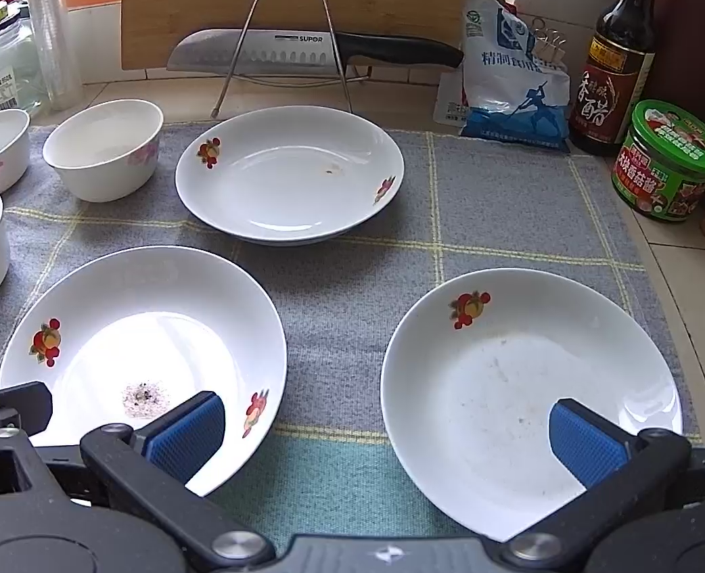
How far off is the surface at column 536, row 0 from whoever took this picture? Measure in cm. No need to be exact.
About 47 centimeters.
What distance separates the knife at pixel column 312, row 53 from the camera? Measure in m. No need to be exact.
It's about 0.46 meters away.
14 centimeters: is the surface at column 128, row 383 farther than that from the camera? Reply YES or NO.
YES
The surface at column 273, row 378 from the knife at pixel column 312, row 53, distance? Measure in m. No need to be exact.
~0.34 meters
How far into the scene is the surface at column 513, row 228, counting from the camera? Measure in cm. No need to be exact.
The camera is 39 centimeters from the surface at column 513, row 228.
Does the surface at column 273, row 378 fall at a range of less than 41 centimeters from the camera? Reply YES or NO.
YES
